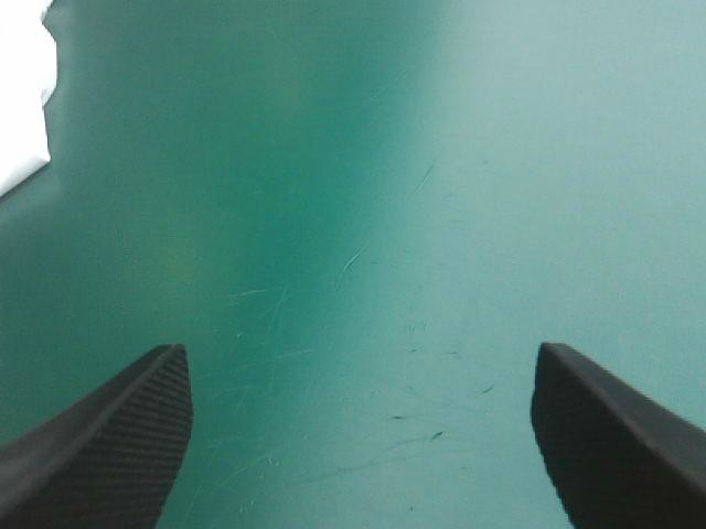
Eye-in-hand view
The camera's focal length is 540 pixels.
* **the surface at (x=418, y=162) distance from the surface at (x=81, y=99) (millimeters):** 256
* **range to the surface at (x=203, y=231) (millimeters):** 323
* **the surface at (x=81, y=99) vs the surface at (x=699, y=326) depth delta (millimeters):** 134
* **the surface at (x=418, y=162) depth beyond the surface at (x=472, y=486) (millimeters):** 124
